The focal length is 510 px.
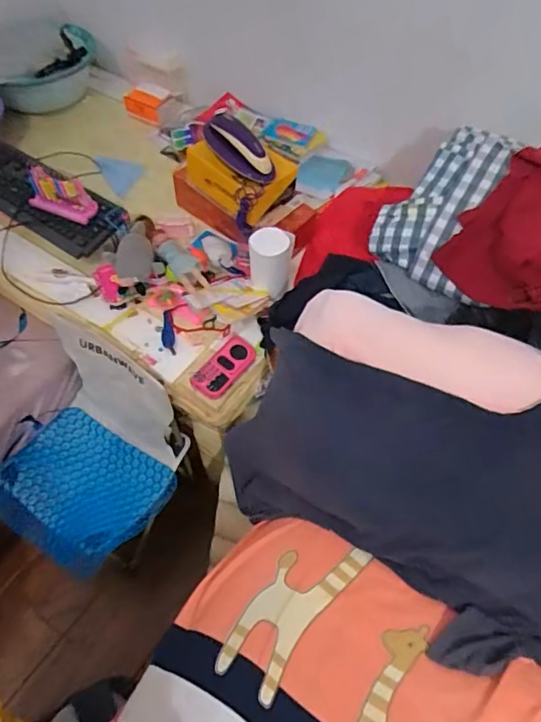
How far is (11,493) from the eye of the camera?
111.3 cm

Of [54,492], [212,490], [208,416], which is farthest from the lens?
[212,490]

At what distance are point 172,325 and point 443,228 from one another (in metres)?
0.570

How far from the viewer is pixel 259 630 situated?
78.3 centimetres

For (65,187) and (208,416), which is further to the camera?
(65,187)

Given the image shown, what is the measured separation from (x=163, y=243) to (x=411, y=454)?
72.2cm

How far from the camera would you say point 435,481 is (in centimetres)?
80.6

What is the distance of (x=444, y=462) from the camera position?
2.615 ft

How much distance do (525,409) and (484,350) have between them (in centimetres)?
10.4

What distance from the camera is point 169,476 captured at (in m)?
1.176

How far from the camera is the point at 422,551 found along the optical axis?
0.819 metres

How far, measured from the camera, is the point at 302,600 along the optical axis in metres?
0.802

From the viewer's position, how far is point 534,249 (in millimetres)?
848

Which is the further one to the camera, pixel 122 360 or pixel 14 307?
pixel 14 307

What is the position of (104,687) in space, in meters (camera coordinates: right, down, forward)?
(-0.370, 0.727, 1.138)

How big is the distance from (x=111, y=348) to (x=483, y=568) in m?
0.773

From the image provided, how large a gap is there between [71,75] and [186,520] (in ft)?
4.634

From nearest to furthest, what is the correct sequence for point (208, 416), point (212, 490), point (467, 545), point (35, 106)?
point (467, 545) < point (208, 416) < point (212, 490) < point (35, 106)

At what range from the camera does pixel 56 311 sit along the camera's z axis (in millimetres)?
1084

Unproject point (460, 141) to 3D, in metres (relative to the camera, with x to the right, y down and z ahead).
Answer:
(0.365, -0.422, 0.986)

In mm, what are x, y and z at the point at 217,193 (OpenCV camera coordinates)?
(-119, -381, 1162)

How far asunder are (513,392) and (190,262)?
698 millimetres
